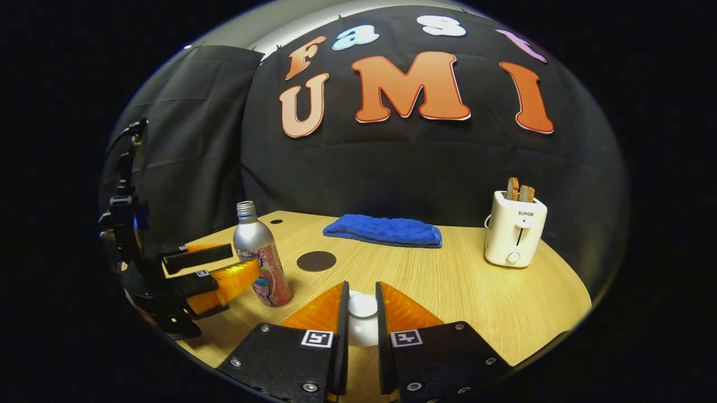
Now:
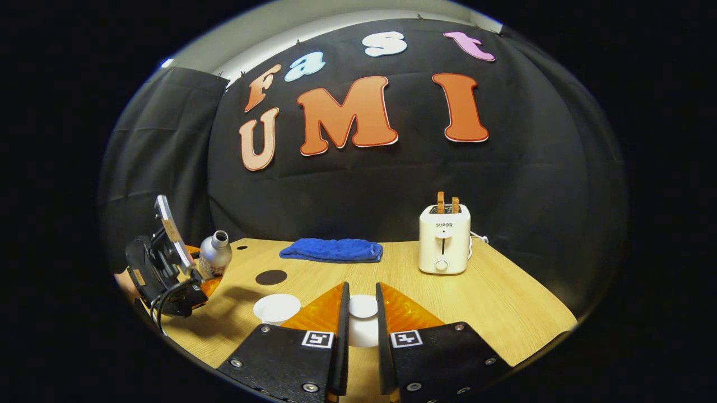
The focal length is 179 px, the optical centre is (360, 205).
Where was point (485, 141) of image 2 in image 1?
[551, 134]
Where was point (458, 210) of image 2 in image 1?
[531, 200]
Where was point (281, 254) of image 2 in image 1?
[325, 231]
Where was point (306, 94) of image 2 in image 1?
[362, 61]
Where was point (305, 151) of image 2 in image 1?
[361, 118]
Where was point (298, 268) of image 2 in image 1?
[348, 250]
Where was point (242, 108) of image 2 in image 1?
[283, 76]
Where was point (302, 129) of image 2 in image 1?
[359, 95]
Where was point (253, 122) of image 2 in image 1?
[297, 88]
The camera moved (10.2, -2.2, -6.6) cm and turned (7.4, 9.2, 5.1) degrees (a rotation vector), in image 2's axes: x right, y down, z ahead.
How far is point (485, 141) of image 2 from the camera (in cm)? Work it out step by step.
Same point in image 1: (551, 134)
Lens distortion: too large to triangulate
Estimated depth ≈ 41.7 cm
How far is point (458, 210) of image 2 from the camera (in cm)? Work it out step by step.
Same point in image 1: (531, 200)
Lens distortion: too large to triangulate
Estimated depth ≈ 38.8 cm
